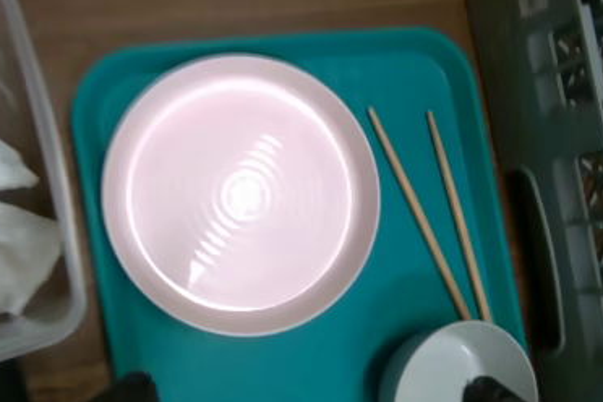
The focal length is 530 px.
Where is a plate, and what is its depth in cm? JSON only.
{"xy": [240, 179], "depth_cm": 36.5}
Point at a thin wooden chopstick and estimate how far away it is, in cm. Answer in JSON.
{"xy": [381, 133], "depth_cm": 40.7}
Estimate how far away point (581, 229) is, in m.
0.394
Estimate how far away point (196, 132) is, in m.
0.354
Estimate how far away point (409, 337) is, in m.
0.402
